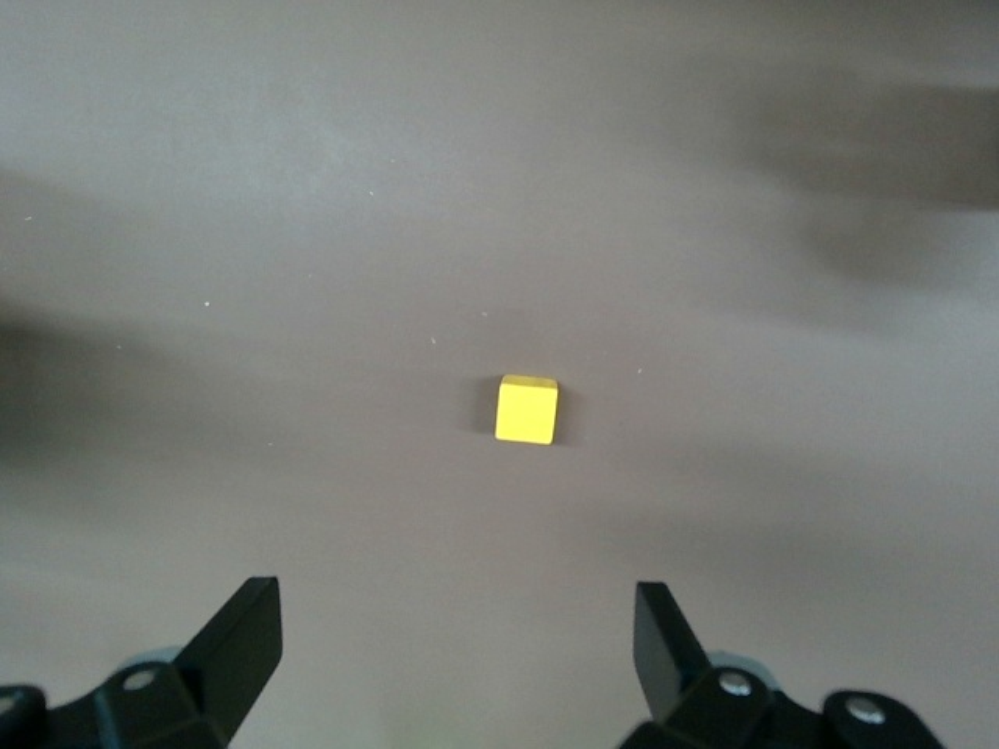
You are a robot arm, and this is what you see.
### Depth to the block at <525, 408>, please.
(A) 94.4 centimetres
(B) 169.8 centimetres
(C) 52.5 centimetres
(C) 52.5 centimetres

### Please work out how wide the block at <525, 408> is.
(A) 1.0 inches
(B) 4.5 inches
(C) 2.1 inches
(C) 2.1 inches

